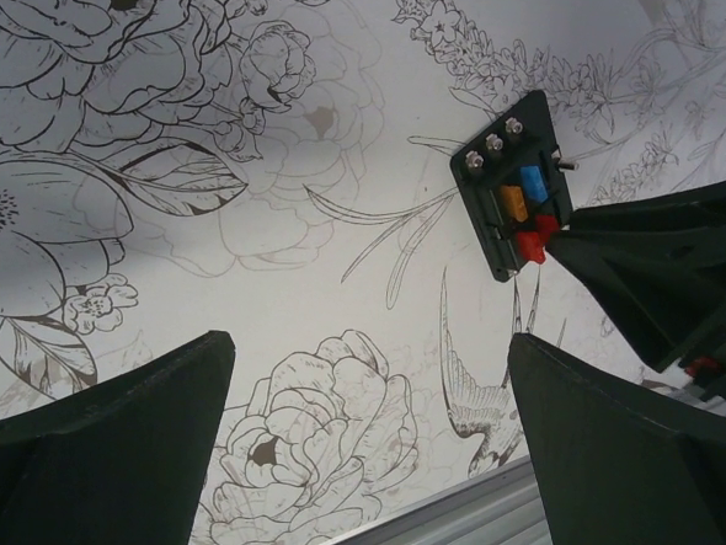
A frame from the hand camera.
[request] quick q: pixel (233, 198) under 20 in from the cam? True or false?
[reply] True
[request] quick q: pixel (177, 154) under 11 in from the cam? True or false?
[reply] True
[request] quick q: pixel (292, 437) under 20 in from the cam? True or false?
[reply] True
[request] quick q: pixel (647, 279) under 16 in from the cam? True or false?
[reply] True
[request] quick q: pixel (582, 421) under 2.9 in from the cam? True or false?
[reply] False
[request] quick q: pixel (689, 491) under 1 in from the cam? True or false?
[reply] False
